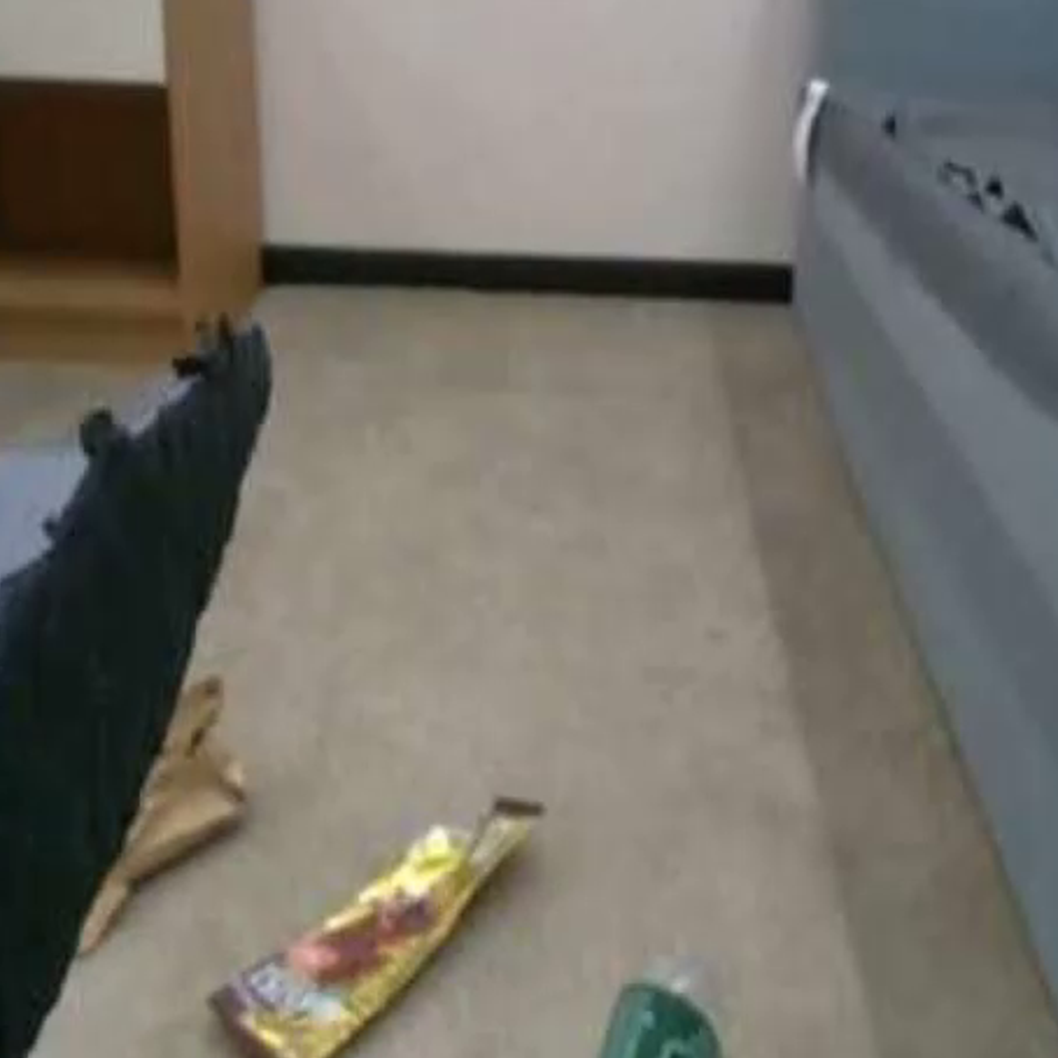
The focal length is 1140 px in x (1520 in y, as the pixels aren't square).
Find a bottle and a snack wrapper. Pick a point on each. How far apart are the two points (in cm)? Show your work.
Bottle: at (658, 1038), depth ≈ 56.5 cm
Snack wrapper: at (371, 942), depth ≈ 68.0 cm
Offset across the image ≈ 17.1 cm
Depth offset = 68.0 − 56.5 = 11.5 cm
Total distance = √(offset across the image² + depth offset²) = √(17.1² + 11.5²) = 20.6 cm
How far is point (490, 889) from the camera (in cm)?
73.8
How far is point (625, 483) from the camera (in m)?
1.25
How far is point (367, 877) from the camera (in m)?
0.74
